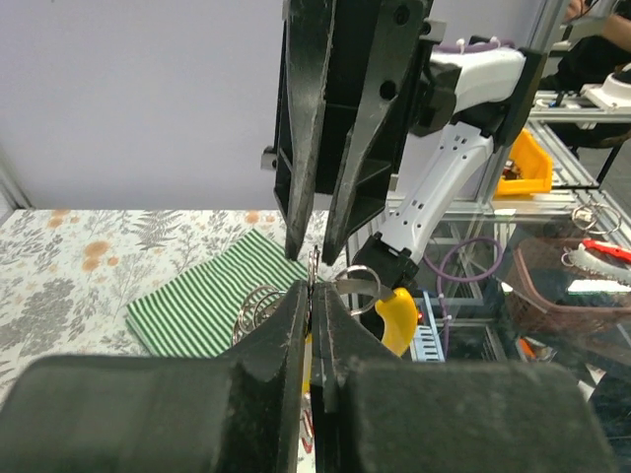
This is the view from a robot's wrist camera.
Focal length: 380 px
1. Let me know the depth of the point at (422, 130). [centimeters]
31.4 centimeters
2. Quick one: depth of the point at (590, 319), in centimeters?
61.1 centimeters
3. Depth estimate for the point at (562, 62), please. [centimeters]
153.6 centimeters
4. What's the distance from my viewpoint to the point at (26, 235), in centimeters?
75.7 centimeters
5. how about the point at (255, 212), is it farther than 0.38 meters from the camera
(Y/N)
Y
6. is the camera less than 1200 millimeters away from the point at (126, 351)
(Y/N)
Y
